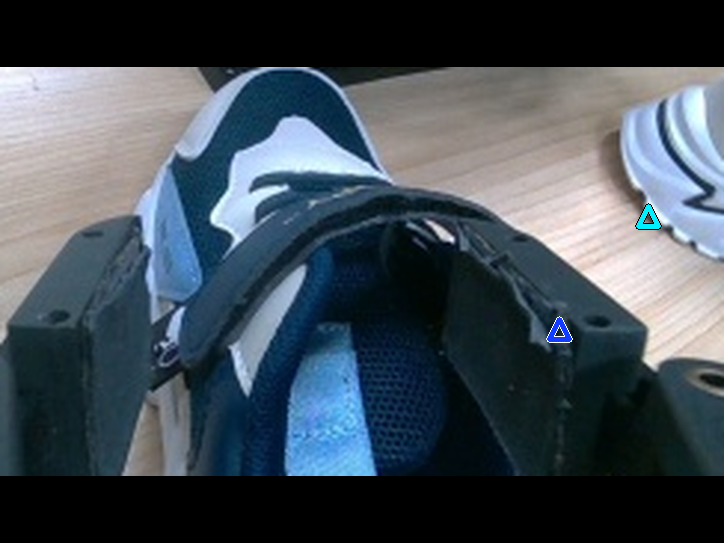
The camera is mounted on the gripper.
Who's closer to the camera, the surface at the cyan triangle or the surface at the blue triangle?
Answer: surface at the blue triangle
